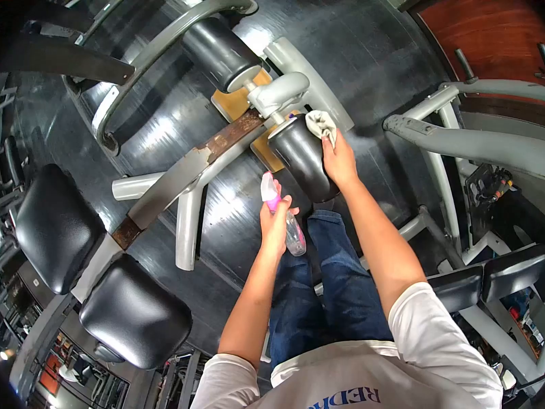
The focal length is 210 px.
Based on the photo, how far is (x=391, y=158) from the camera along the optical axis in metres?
0.903

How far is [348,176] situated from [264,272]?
9.87 inches

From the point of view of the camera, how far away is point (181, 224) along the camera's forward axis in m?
1.016

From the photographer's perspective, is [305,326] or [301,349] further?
[305,326]

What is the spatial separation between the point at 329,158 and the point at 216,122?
68.7 centimetres

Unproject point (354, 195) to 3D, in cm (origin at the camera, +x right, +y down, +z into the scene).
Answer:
(15.7, -1.8, 37.8)

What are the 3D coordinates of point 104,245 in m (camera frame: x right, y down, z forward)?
(-0.381, 0.086, 0.352)

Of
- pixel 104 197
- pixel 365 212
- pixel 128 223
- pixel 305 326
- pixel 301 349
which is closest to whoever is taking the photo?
pixel 365 212

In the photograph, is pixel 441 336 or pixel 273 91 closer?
pixel 441 336

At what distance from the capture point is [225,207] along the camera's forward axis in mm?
1057

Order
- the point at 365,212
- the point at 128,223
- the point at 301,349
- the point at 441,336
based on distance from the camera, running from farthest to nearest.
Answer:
the point at 301,349 > the point at 128,223 > the point at 365,212 > the point at 441,336

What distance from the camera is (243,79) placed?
413mm

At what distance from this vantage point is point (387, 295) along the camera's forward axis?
27.5 centimetres

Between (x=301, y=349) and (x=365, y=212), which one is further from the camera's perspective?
(x=301, y=349)

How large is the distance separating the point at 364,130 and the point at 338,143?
1.916ft

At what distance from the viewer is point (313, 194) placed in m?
0.490

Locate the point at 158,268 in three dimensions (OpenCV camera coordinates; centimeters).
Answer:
(-79.3, 42.7, 123.6)

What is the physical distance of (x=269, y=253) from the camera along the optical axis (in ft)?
1.302

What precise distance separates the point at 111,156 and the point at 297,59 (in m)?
1.086

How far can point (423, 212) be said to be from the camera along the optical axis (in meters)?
0.951

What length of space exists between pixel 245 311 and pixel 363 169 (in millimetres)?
872

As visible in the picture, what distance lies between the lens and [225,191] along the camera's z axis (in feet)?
3.387

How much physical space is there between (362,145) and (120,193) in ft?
4.249
